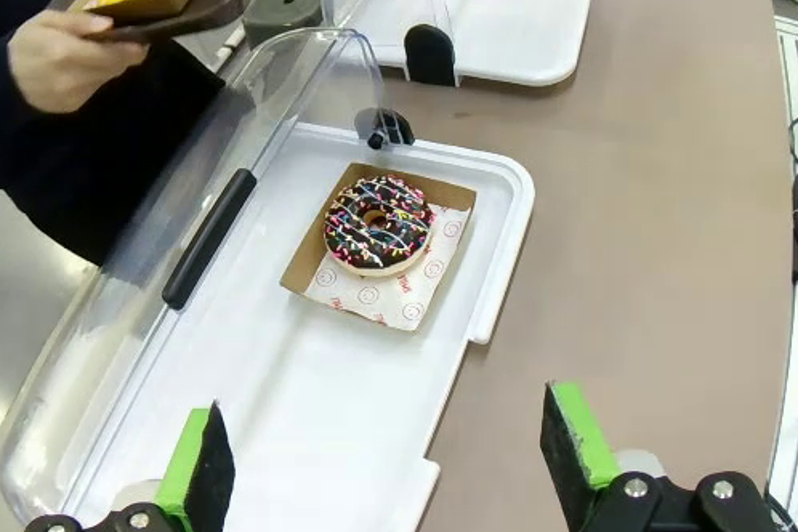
The chocolate donut @ [380, 218] is roughly 92 millimeters across.
The chocolate donut @ [380, 218] appears at a camera distance of 497 millimeters.
